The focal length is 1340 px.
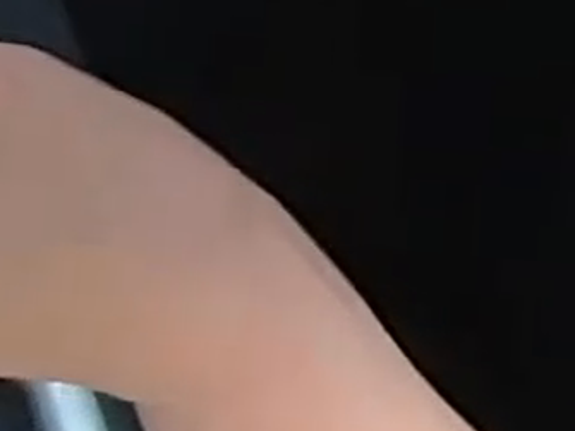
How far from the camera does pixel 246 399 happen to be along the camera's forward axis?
25.2cm

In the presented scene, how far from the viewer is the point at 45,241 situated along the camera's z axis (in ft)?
0.81

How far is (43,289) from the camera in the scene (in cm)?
24.6

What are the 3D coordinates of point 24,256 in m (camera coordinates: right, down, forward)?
(-0.048, 0.008, 0.245)

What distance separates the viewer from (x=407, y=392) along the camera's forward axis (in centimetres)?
26.3

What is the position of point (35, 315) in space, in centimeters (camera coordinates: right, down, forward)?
(-4.7, 1.8, 24.7)

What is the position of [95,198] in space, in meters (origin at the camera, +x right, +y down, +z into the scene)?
(-0.036, -0.003, 0.249)

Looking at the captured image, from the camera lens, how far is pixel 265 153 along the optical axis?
443mm

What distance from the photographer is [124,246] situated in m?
0.25

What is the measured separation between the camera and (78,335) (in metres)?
0.25

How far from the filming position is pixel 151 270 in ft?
0.82

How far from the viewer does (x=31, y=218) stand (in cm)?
24.5
